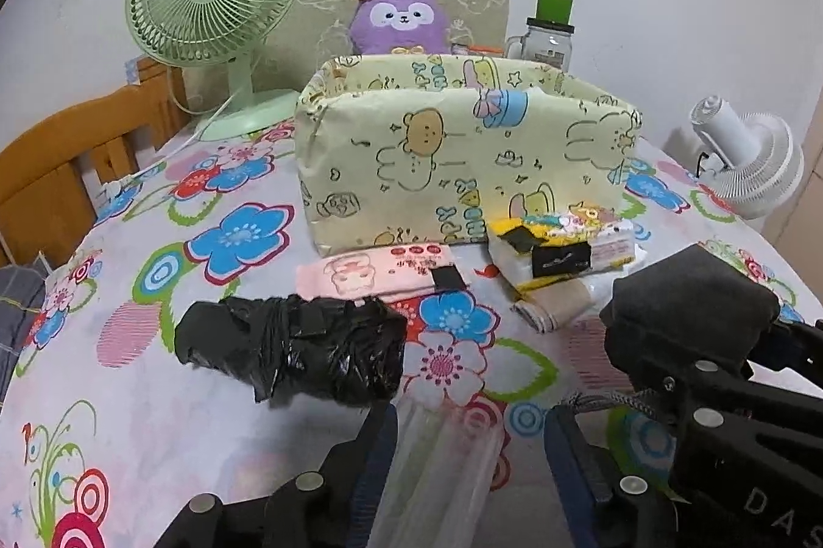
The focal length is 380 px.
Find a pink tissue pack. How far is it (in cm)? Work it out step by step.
Location: (390, 271)
Edges: (295, 283), (435, 268)
Span in the image = √((435 - 295)² + (283 - 268)²) = 141 px
Physical span ≈ 7.8 cm
Depth = focal length × physical span / span in the image = 380 × 7.8 / 141 = 21.0 cm
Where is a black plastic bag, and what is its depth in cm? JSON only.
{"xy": [332, 349], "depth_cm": 13.7}
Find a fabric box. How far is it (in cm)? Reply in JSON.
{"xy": [413, 148], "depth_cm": 16.8}
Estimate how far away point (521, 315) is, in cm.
19.6
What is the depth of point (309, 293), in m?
0.183
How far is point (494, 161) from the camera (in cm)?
18.7
